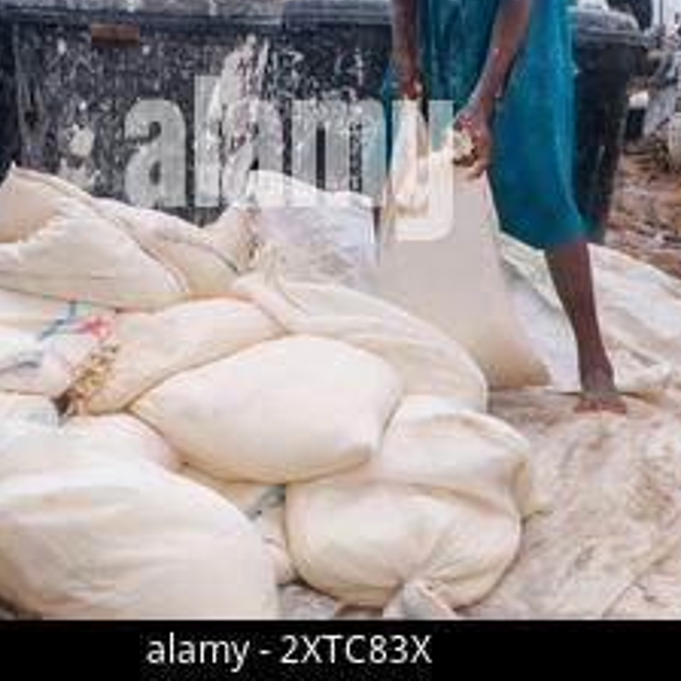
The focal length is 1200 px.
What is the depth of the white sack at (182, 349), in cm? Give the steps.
Edges: (62, 397), (254, 304)
Actual span ≈ 39.6 cm
Span in pixels = √((254 − 62)² + (397 − 304)²) = 213 px
Depth = focal length × actual span ÷ span in pixels = 1200 × 39.6 ÷ 213 = 223.1 cm
